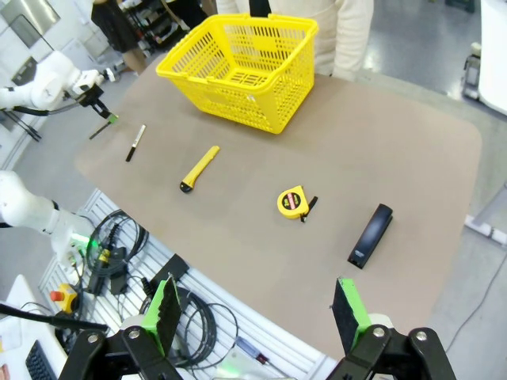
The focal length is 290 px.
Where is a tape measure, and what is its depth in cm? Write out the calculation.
Pixel: (293, 203)
Endpoints: (286, 217), (303, 189)
Size in the image = √((303 - 286)² + (217 - 189)²) = 33 px
Physical size ≈ 6.4 cm
Depth = focal length × physical size / size in the image = 290 × 6.4 / 33 = 56.2 cm
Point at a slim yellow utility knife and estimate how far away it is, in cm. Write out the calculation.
Pixel: (187, 184)
Endpoints: (183, 191), (214, 145)
Size in the image = √((214 - 183)² + (191 - 145)²) = 55 px
Physical size ≈ 14.0 cm
Depth = focal length × physical size / size in the image = 290 × 14.0 / 55 = 73.8 cm
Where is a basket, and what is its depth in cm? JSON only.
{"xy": [242, 66], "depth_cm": 80.5}
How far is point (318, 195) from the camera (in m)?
0.587
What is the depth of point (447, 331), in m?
1.020
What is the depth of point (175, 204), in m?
0.763
